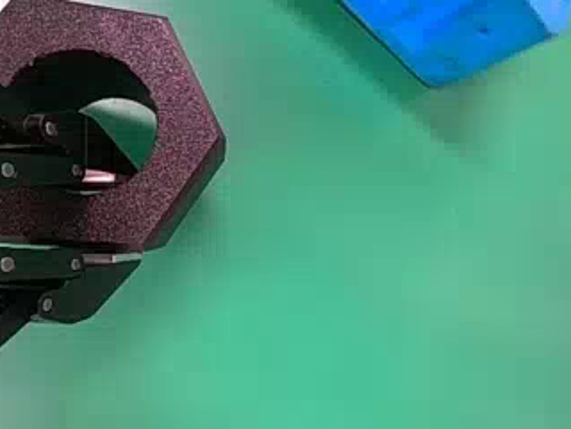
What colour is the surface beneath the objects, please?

Green

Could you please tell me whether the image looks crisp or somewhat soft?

Somewhat soft and blurry

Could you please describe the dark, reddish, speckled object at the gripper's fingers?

A hexagonal block with a round hole

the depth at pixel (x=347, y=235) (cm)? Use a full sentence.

The camera is separated from pixel (x=347, y=235) by 28 cm.

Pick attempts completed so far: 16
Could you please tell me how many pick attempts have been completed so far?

16 pick attempts

